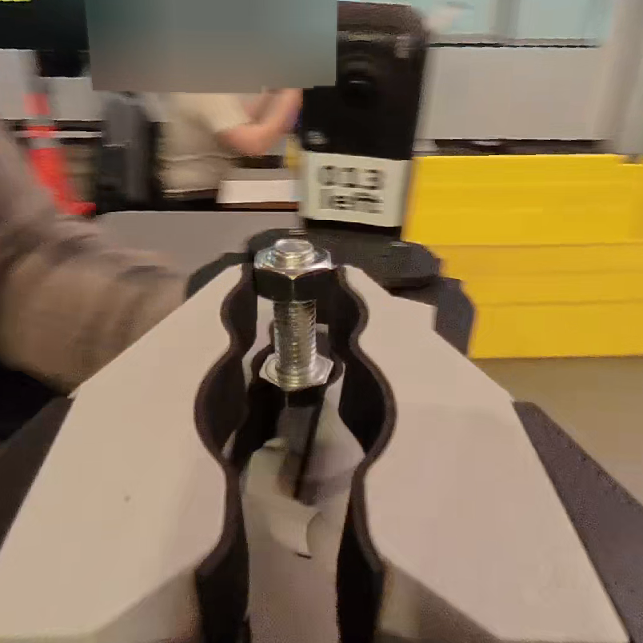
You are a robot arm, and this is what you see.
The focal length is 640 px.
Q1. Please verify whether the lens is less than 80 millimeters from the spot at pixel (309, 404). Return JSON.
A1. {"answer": false}

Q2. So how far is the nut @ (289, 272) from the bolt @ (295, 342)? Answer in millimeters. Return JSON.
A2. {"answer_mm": 18}

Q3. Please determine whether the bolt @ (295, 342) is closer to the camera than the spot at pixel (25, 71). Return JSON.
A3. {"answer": true}

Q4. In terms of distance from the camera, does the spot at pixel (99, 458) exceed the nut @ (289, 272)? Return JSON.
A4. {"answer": false}

